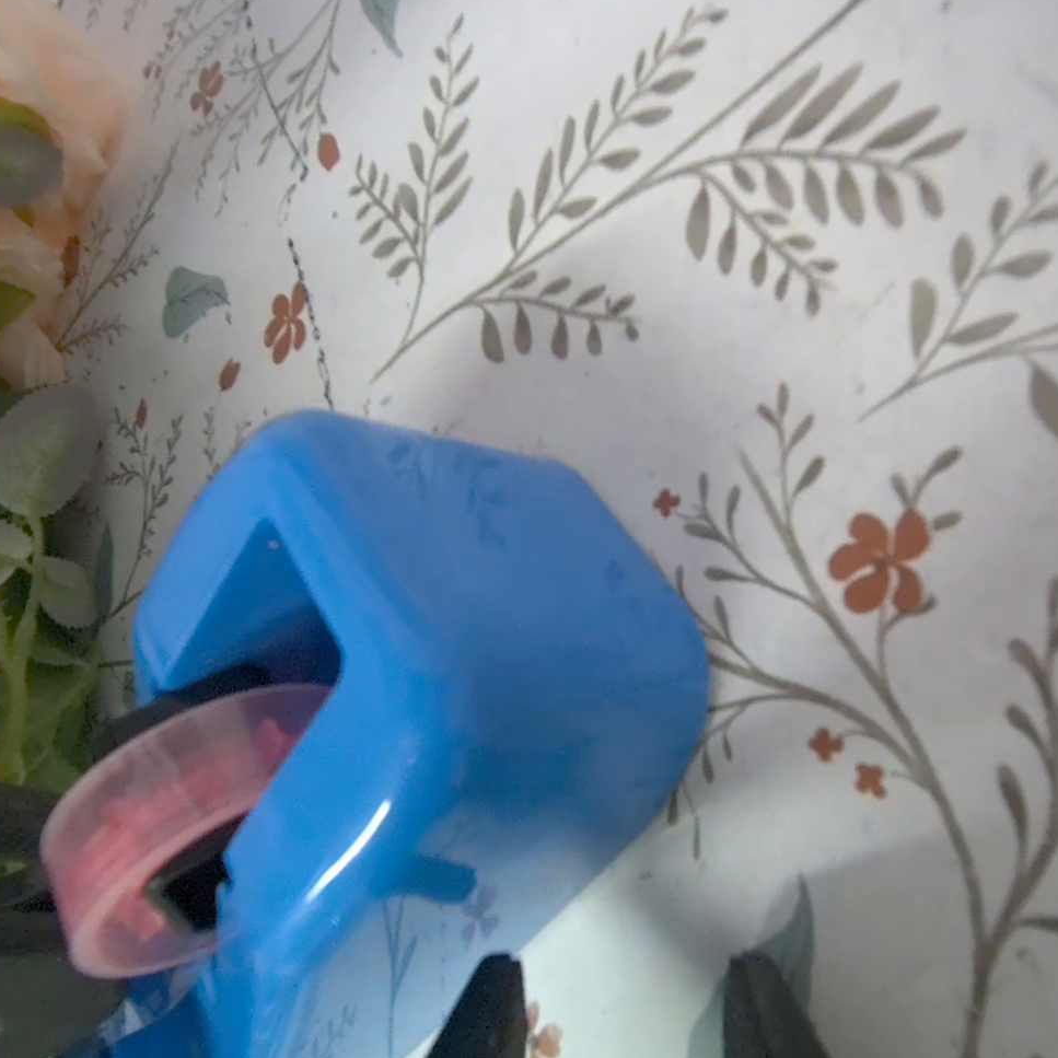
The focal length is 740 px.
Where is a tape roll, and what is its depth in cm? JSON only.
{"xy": [171, 791], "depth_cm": 8.0}
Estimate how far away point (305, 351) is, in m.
0.17
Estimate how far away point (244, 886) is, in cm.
7.7
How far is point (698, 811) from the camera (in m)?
0.10
